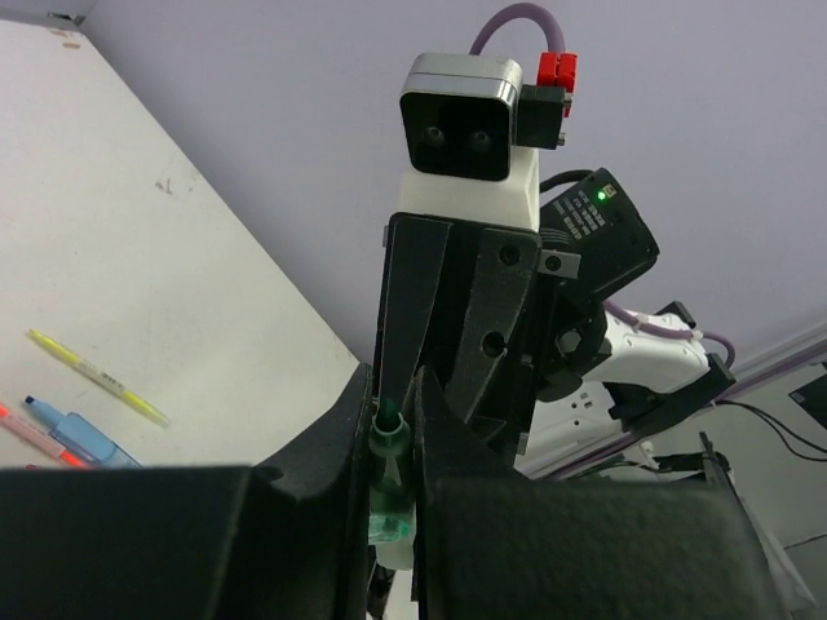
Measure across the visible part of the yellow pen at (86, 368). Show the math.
True span ≈ 14.4 cm
Edges: (29, 330), (169, 423)
Apparent span = √((169 − 29)² + (423 − 330)²) = 168 px
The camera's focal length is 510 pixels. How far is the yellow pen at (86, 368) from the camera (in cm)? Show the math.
Depth = focal length × true span ÷ apparent span = 510 × 14.4 ÷ 168 = 43.7 cm
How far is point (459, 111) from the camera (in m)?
0.178
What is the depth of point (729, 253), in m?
0.712
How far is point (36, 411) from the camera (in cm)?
39.8
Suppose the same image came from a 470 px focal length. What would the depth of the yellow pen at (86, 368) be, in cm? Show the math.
Depth = focal length × true span ÷ apparent span = 470 × 14.4 ÷ 168 = 40.3 cm
